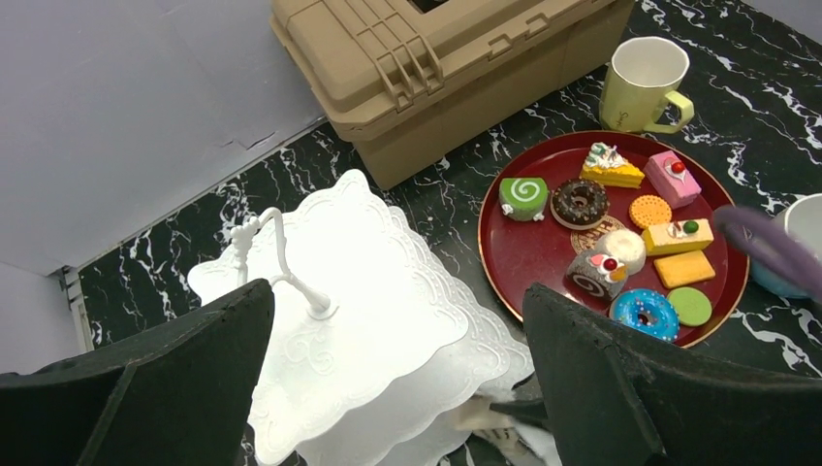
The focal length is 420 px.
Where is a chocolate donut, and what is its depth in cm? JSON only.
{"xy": [581, 204], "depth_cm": 52.4}
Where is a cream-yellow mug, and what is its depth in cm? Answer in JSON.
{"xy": [648, 65], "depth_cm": 50.6}
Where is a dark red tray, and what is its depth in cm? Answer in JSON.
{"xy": [526, 248], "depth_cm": 53.6}
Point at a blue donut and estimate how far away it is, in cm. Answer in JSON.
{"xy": [638, 301], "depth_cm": 45.5}
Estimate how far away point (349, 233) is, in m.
0.293
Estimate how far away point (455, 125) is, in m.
0.562
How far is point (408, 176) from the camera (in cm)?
60.2
